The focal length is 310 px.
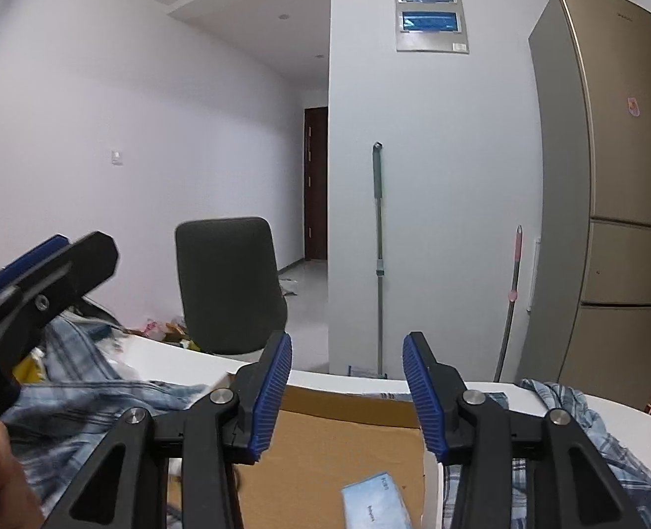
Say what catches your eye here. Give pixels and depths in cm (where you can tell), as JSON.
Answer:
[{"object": "white table", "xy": [641, 419]}, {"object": "pale blue tissue pack", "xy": [380, 519], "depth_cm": 16.0}, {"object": "green-handled mop", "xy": [379, 258], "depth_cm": 130.6}, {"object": "gold refrigerator", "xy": [631, 176]}, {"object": "dark chair", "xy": [231, 281], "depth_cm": 103.7}]

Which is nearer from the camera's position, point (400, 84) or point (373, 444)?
point (373, 444)

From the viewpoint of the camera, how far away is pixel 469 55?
3.234ft

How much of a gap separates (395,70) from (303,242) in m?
3.307

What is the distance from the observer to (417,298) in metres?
1.305

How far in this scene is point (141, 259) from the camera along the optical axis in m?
1.758

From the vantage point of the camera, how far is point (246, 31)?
2033 millimetres

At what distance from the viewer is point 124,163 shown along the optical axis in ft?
4.959

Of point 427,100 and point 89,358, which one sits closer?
point 89,358

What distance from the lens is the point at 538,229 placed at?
1.060 m

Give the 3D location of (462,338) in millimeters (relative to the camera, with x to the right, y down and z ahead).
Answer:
(622, 340, 1269)

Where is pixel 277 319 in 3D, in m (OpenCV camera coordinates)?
(-0.193, 0.223, 1.212)

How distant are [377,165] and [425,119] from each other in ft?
0.966

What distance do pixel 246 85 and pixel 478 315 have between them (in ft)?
9.456

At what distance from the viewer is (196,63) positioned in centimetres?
190.0

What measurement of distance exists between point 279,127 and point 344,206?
101.24 inches

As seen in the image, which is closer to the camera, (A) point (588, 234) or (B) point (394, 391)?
(B) point (394, 391)

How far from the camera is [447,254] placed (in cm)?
122.4
